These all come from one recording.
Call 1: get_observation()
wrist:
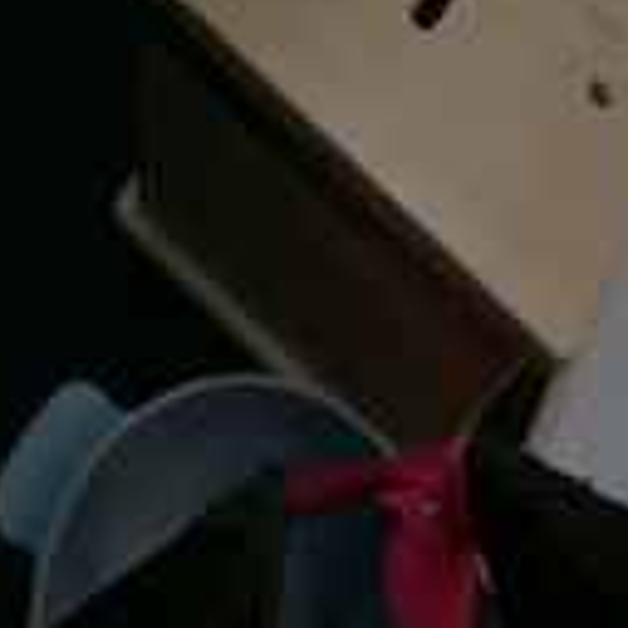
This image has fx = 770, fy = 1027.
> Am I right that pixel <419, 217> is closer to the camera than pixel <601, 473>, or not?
Yes.
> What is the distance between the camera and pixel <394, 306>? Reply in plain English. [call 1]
Pixel <394, 306> is at a depth of 232 millimetres.
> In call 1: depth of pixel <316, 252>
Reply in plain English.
The range from the camera to pixel <316, 252> is 240 millimetres.
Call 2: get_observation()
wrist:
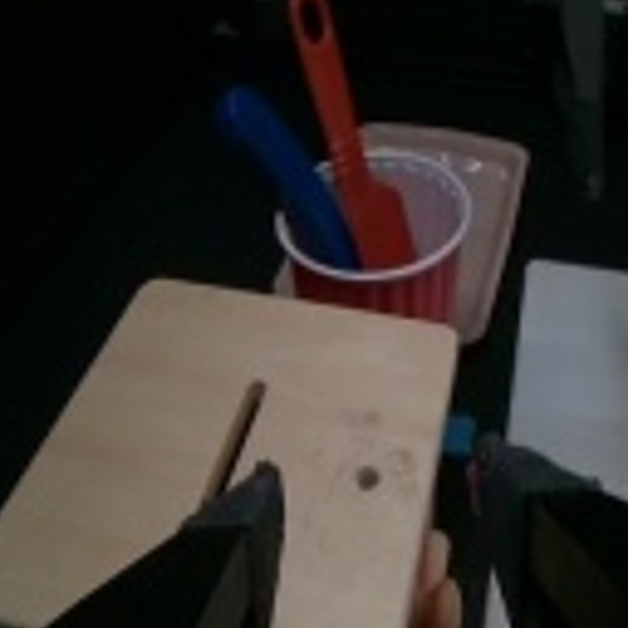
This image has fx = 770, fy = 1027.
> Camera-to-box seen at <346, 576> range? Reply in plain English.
Relative to the camera, the box seen at <346, 576> sits at a depth of 240 millimetres.
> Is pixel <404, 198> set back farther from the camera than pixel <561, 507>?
Yes.
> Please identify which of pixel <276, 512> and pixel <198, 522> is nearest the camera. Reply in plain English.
Between pixel <276, 512> and pixel <198, 522>, the lens is nearest to pixel <198, 522>.
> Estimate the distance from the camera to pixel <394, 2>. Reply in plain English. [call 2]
Pixel <394, 2> lies at roughly 799 millimetres from the camera.
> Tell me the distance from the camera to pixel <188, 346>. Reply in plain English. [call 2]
From where the picture was taken, pixel <188, 346> is about 320 millimetres away.
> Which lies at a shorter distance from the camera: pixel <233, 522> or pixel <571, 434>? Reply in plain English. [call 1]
Between pixel <233, 522> and pixel <571, 434>, the one that comes first in depth is pixel <233, 522>.
